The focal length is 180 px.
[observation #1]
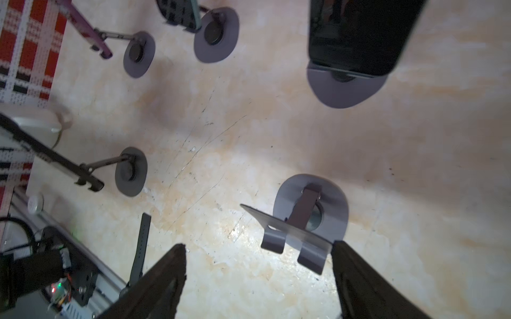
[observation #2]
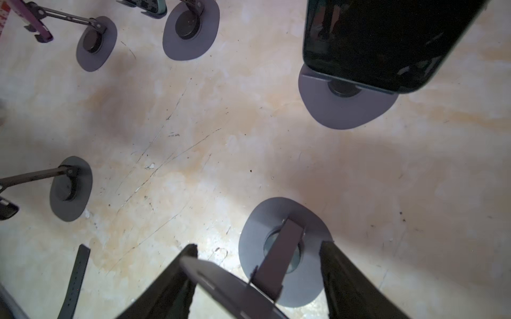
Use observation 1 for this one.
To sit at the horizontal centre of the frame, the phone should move left.
